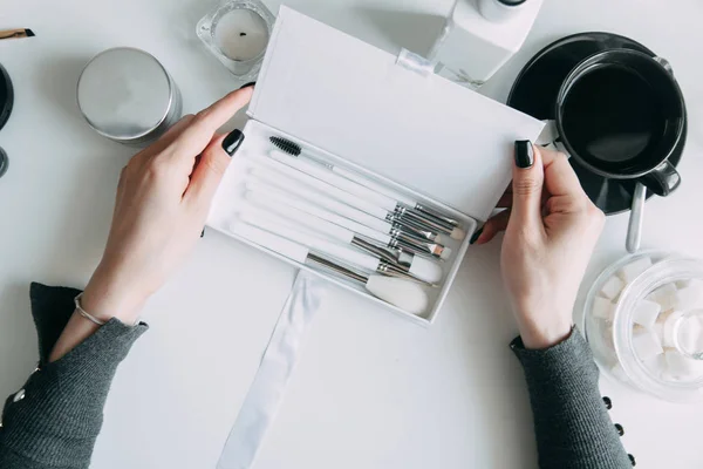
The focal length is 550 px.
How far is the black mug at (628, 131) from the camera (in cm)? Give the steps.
Opposite edges: (622, 49), (623, 180)
Actual size across the view ≈ 12.1 cm
Apparent size = sqrt((623 - 622)^2 + (180 - 49)^2) = 131 px
Distance = focal length * actual size / apparent size = 550 * 12.1 / 131 = 50.8 cm
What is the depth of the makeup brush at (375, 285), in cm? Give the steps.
Opposite edges: (229, 224), (427, 304)
Actual size across the view ≈ 20.0 cm
Apparent size = sqrt((427 - 229)^2 + (304 - 224)^2) = 214 px
Distance = focal length * actual size / apparent size = 550 * 20.0 / 214 = 51.4 cm
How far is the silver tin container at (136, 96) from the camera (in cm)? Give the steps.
Opposite edges: (76, 96), (181, 96)
Actual size across the view ≈ 9.6 cm
Apparent size = 181 - 76 = 105 px
Distance = focal length * actual size / apparent size = 550 * 9.6 / 105 = 50.3 cm
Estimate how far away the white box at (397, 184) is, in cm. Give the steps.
Opposite edges: (246, 109), (488, 218)
Actual size across the view ≈ 23.5 cm
Apparent size = sqrt((488 - 246)^2 + (218 - 109)^2) = 265 px
Distance = focal length * actual size / apparent size = 550 * 23.5 / 265 = 48.8 cm
